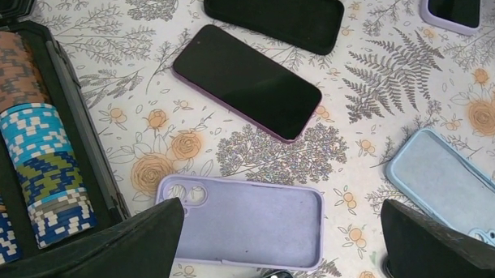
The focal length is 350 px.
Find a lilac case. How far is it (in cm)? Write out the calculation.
Position in the image: (253, 226)
Endpoints: (236, 265), (242, 180)
Span in the image = sqrt((242 - 236)^2 + (265 - 180)^2) = 85 px
Physical span: about 7.6 cm
Depth = focal length * physical span / span in the image = 350 * 7.6 / 85 = 31.3 cm
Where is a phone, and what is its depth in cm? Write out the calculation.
Position in the image: (243, 80)
Endpoints: (186, 45), (308, 119)
Span in the image = sqrt((308 - 186)^2 + (119 - 45)^2) = 143 px
Physical span: about 14.6 cm
Depth = focal length * physical span / span in the image = 350 * 14.6 / 143 = 35.7 cm
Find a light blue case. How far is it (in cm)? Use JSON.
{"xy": [456, 194], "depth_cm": 36.3}
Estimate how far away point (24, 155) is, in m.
0.243
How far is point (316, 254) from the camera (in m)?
0.319
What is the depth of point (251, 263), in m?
0.308
